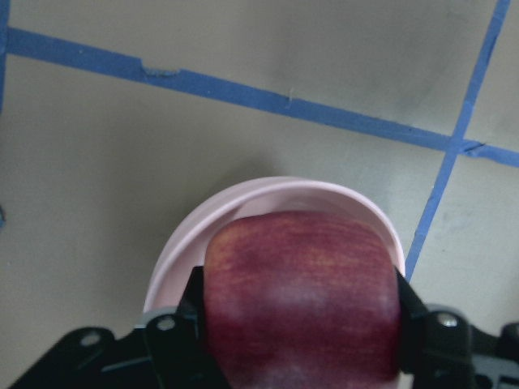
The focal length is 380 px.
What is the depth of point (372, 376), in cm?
11.9
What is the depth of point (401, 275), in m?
0.139
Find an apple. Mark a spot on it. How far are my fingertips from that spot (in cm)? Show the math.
Where the fingertips would meet: at (293, 284), depth ≈ 15.9 cm
Apple: at (302, 304), depth ≈ 11.8 cm
Forward = object depth - fingertip depth = 11.8 - 15.9 = -4.1 cm
Right of the fingertips ≈ 0.0 cm
Down from the fingertips ≈ -0.4 cm
Distance = √(forward² + right² + down²) = √((-4.1)² + 0.0² + (-0.4)²) = 4.1 cm
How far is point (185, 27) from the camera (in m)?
0.165
